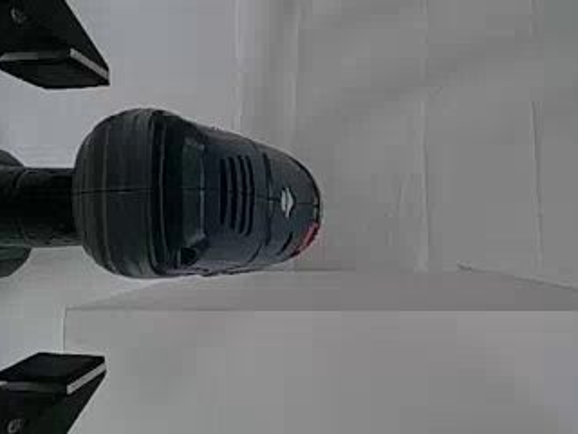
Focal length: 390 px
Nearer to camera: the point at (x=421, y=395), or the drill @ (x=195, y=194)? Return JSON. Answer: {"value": "drill @ (x=195, y=194)"}
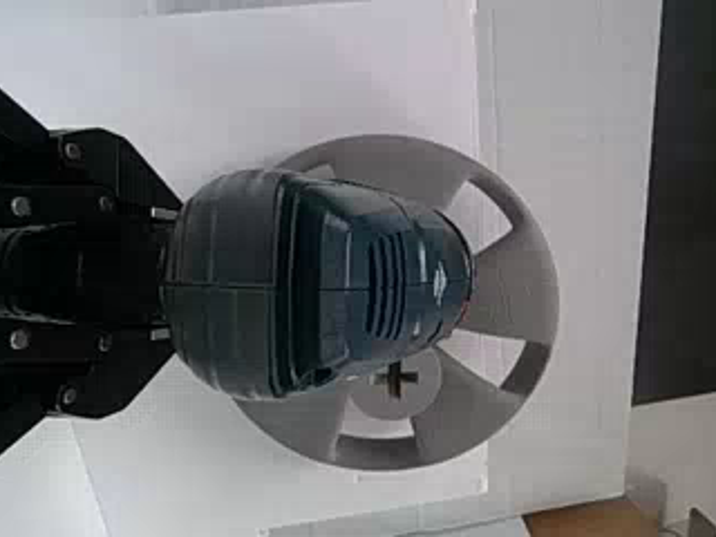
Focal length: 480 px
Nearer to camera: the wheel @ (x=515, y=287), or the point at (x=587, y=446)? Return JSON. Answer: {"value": "wheel @ (x=515, y=287)"}
